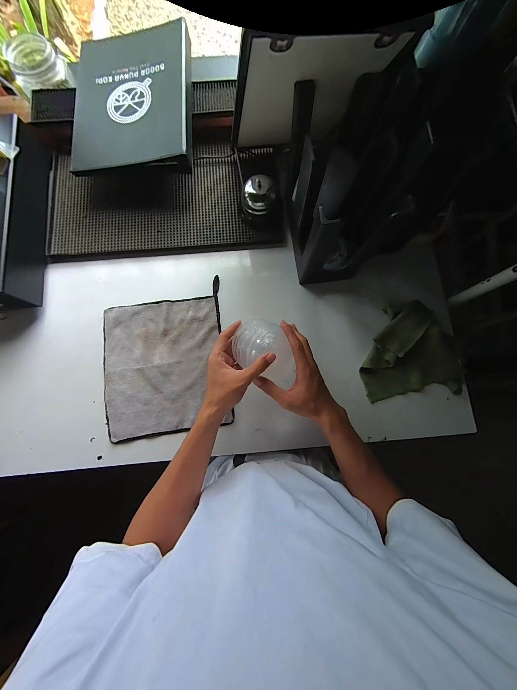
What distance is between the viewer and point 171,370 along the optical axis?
1.510 ft

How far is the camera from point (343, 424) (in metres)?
0.366

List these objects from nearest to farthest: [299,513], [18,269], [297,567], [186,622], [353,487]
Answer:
[186,622], [297,567], [299,513], [353,487], [18,269]

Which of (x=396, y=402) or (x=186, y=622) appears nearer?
(x=186, y=622)

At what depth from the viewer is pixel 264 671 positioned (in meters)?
0.149

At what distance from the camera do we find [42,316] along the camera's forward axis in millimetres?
487

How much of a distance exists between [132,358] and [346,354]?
0.425 m

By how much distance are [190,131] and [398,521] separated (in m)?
0.762

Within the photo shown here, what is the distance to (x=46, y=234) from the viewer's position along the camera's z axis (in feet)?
1.646

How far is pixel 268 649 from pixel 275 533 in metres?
0.093

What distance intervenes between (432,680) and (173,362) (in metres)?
0.453

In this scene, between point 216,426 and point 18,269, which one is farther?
point 18,269

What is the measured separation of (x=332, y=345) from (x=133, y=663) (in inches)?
17.70

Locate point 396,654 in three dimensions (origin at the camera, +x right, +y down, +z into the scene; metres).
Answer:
(0.089, 0.199, 0.151)

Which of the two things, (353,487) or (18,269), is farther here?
(18,269)

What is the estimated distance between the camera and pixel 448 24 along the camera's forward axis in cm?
28.2

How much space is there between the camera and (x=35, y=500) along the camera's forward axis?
131.3 centimetres

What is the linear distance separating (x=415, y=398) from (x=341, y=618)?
390mm

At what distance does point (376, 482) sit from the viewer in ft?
1.150

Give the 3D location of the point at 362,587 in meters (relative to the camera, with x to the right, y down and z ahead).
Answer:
(0.083, 0.193, 0.188)

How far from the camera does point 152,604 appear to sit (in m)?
0.199

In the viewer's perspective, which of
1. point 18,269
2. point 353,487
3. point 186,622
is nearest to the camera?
point 186,622

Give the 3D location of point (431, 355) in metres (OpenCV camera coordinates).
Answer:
(0.329, 0.020, 0.447)
